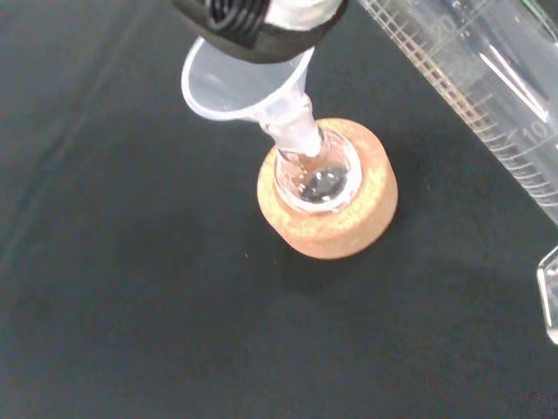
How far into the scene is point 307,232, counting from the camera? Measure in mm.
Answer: 294 mm
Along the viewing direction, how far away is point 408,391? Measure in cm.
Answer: 26.9 cm
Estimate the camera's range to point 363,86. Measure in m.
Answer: 0.364 m
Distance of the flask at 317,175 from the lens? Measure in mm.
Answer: 289 mm
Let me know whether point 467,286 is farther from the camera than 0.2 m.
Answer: Yes
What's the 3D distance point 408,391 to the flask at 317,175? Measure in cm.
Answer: 12.0 cm
